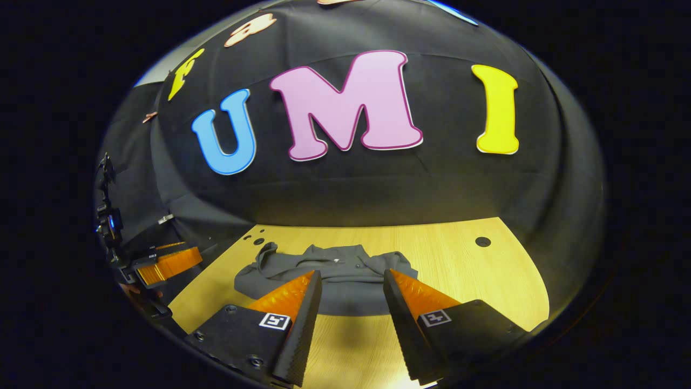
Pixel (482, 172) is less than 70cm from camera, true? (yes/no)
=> Yes
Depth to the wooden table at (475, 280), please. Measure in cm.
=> Around 28.6cm
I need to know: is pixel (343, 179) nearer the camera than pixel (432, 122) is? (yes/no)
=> No
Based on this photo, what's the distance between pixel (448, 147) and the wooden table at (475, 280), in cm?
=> Around 38.6cm
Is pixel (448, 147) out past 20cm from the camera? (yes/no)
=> Yes
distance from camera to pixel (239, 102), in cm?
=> Around 37.5cm
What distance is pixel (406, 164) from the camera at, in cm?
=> Around 42.5cm
